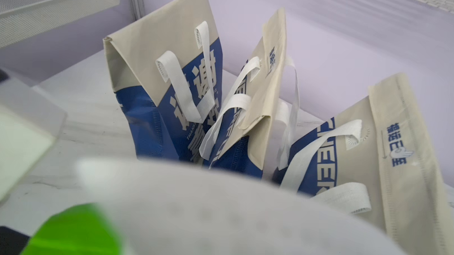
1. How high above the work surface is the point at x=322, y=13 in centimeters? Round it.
21
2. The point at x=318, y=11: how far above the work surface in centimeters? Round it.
21
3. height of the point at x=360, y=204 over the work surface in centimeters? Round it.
23
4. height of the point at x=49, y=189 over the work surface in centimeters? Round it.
0
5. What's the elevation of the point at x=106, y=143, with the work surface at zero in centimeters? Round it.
0
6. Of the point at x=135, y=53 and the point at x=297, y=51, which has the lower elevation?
point at x=297, y=51
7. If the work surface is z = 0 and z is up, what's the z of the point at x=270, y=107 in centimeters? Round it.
26
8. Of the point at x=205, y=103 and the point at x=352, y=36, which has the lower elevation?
point at x=205, y=103
